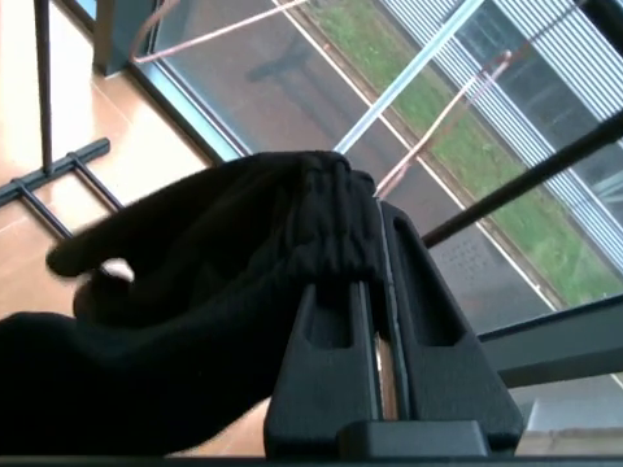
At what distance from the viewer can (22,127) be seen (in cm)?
126.6

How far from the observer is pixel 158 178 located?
1361mm

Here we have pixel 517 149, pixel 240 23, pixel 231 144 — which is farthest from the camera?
pixel 231 144

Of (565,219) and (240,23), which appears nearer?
(565,219)

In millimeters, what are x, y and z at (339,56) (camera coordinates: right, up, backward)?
(71, 445, -1055)

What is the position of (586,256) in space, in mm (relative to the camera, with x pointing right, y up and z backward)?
(657, -54, -968)

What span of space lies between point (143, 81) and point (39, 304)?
0.777m

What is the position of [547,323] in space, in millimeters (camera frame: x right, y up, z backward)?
(640, -245, -1105)

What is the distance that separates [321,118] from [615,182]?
2.434ft

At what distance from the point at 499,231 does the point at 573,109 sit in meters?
0.360

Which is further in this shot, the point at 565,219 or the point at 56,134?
the point at 56,134

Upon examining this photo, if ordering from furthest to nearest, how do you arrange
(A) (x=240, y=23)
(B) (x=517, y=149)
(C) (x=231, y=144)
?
(C) (x=231, y=144) → (A) (x=240, y=23) → (B) (x=517, y=149)

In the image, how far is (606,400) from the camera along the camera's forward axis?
44.32 inches

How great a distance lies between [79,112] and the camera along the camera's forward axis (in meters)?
1.334

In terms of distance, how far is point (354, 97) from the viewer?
1098 millimetres

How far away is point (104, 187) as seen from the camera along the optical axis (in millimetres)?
1267

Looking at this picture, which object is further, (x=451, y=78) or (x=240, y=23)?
(x=240, y=23)

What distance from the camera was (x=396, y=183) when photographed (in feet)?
3.883

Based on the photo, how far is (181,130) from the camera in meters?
1.460

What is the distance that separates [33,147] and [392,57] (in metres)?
1.047

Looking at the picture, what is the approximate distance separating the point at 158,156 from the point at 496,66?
40.60 inches

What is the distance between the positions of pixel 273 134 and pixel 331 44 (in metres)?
0.389

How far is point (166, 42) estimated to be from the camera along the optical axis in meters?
1.411
